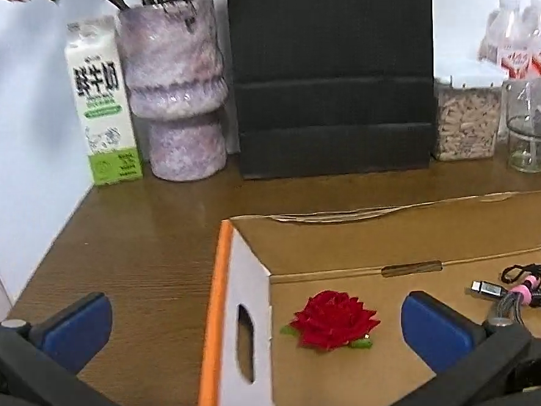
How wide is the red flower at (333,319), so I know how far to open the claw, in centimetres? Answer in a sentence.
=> For the red flower at (333,319), the width is 5 centimeters.
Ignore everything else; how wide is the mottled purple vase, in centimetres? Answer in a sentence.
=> The real-world width of the mottled purple vase is close to 13 centimeters.
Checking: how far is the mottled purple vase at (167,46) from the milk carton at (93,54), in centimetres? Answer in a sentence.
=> As the crow flies, the mottled purple vase at (167,46) to the milk carton at (93,54) is 12 centimeters.
